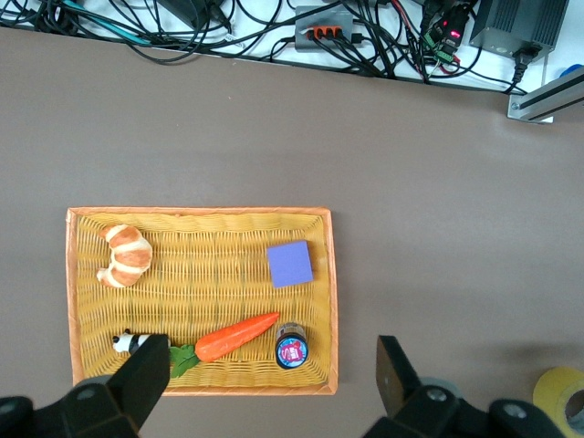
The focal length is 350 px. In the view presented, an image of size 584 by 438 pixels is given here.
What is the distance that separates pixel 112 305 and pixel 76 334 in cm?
6.8

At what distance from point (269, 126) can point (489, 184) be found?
393 millimetres

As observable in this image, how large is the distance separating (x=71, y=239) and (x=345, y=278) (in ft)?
1.407

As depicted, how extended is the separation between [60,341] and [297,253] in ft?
1.384

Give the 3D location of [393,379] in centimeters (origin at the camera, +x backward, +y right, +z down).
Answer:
(-12.2, 3.4, 5.4)

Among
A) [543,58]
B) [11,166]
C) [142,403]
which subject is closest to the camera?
[142,403]

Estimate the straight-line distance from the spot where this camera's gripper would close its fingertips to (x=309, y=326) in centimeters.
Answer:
43.2

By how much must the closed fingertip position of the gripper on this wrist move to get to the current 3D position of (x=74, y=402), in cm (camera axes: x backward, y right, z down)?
(6.4, -5.3, -1.1)

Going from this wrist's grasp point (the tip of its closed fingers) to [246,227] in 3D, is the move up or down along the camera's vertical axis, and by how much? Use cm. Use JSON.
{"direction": "up", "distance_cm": 5.5}

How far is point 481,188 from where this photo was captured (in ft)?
1.999

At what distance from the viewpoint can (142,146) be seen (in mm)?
587

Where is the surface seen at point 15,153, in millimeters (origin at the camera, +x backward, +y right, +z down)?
(-578, -462, -114)

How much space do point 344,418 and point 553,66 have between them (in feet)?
2.337

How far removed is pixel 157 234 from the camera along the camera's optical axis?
1.903ft

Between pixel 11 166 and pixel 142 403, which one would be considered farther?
pixel 11 166

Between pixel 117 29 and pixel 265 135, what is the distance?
0.987 feet

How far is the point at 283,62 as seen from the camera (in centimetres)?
60.7

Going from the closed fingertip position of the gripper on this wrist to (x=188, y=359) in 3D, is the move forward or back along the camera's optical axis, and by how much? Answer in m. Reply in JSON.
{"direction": "forward", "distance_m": 0.383}

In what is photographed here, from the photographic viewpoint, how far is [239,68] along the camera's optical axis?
596 millimetres

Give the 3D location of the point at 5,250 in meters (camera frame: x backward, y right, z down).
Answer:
(-0.577, -0.477, 0.045)

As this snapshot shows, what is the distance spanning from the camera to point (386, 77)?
1.998 ft

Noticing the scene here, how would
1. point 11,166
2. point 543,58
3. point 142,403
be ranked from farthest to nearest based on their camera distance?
point 543,58 → point 11,166 → point 142,403

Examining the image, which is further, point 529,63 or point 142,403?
point 529,63

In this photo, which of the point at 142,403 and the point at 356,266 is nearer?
the point at 142,403

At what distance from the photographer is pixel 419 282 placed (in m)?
0.603

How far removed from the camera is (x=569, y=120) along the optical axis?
61.8 centimetres

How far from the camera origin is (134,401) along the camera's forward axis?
4.68 inches
